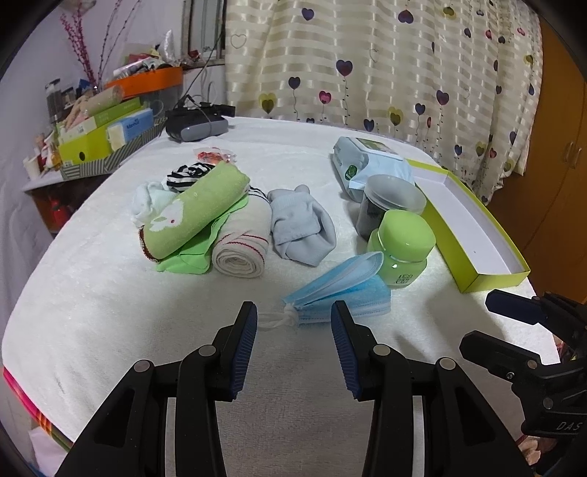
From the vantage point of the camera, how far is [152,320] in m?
0.152

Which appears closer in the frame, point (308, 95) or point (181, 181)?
point (181, 181)

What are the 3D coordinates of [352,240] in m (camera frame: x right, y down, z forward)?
(0.065, -0.009, 0.241)

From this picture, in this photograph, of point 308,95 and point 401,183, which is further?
point 308,95

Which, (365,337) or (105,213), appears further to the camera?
(105,213)

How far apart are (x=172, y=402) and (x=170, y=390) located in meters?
0.080

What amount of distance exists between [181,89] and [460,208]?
985 millimetres

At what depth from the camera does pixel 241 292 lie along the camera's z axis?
7.22 inches

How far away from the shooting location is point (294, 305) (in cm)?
15.0

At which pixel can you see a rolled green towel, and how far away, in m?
(194, 213), 0.175 m

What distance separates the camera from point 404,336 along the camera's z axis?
0.163m

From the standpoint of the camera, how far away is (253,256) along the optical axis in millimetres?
171

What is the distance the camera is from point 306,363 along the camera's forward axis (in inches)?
5.72

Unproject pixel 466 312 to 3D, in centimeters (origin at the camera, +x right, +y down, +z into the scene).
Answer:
(18.3, 6.7, 18.0)

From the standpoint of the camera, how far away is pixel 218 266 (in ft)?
0.602

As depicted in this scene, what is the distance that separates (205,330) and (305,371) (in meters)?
0.080

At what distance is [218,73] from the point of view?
0.624 m

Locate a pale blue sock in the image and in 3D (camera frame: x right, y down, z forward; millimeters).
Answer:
(304, 231), at (10, -15, 199)

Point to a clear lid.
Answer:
(388, 206)

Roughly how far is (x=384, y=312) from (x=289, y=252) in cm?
9.9

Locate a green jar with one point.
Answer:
(401, 250)
